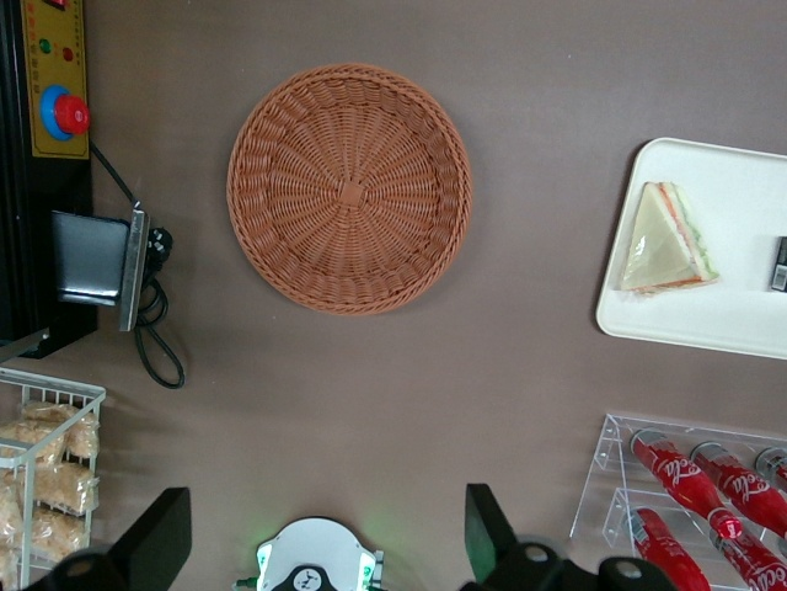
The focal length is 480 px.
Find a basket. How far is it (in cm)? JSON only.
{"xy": [351, 191], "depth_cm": 60.5}
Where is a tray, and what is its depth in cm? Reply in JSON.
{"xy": [735, 187], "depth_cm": 61.5}
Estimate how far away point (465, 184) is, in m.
0.562
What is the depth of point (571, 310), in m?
0.663
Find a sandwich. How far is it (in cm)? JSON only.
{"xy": [668, 255], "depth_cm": 62.3}
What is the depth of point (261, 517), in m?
0.757
